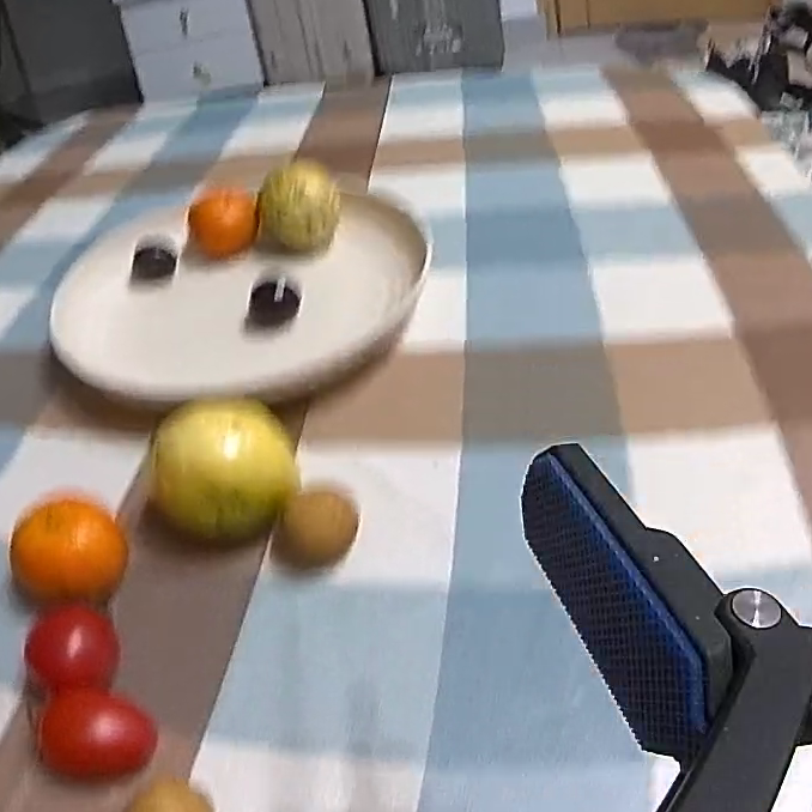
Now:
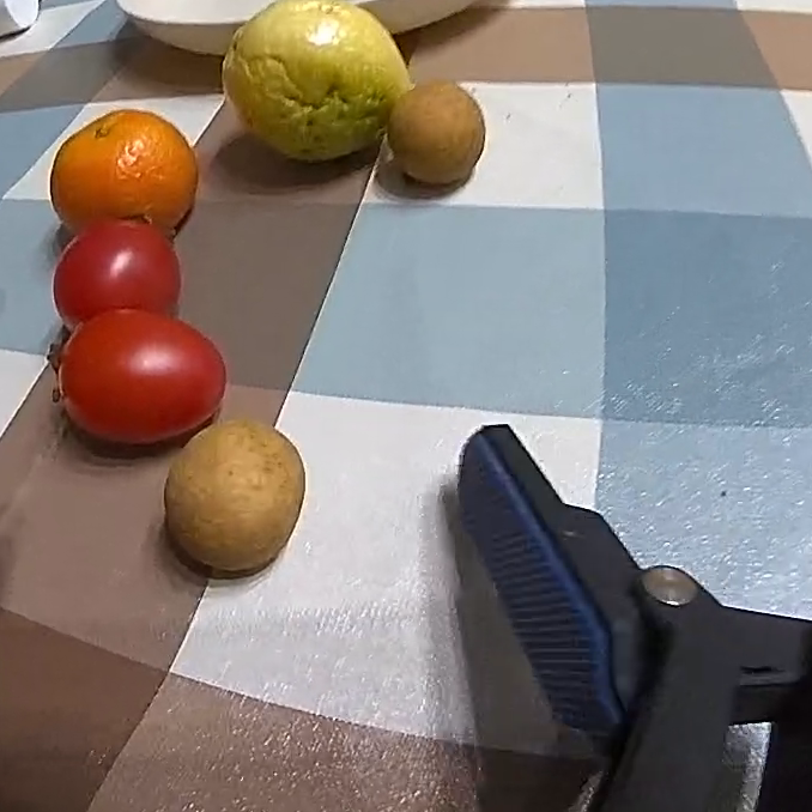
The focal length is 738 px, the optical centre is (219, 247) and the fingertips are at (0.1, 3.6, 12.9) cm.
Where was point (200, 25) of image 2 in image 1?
[125, 383]
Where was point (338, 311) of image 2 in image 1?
[238, 675]
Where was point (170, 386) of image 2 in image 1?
[118, 750]
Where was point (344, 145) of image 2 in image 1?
[245, 528]
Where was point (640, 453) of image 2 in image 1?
[451, 791]
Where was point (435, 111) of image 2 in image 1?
[318, 518]
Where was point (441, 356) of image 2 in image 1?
[314, 714]
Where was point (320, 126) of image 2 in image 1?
[226, 521]
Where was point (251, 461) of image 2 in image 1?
[178, 809]
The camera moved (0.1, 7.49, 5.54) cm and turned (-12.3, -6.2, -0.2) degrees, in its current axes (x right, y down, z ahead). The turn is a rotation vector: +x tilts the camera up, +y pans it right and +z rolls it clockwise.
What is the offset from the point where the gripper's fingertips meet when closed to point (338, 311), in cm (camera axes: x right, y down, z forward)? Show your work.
In image 1: (238, 675)
Lens distortion: too large to triangulate
Estimated depth ≈ 17.6 cm
Right of the camera = (x − centre x) × depth / focal length = (338 − 219) × 17.6 / 738 = 2.8 cm
Down from the camera = (y − centre y) × depth / focal length = (311 − 247) × 17.6 / 738 = 1.5 cm
From the fingertips = (right, down, depth) − fingertips = (2.8, 1.5, 17.6) − (0.1, 3.6, 12.9) = (2.7, -2.1, 4.7) cm
If I closed now, would that point be between the fingertips? no
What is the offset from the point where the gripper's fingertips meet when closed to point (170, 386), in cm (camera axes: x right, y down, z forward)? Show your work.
In image 1: (118, 750)
Lens distortion: too large to triangulate
Estimated depth ≈ 14.7 cm
Right of the camera = (x − centre x) × depth / focal length = (170 − 219) × 14.7 / 738 = -1.0 cm
Down from the camera = (y − centre y) × depth / focal length = (386 − 247) × 14.7 / 738 = 2.8 cm
From the fingertips = (right, down, depth) − fingertips = (-1.0, 2.8, 14.7) − (0.1, 3.6, 12.9) = (-1.1, -0.8, 1.8) cm
If I closed now, would that point be between the fingertips? no
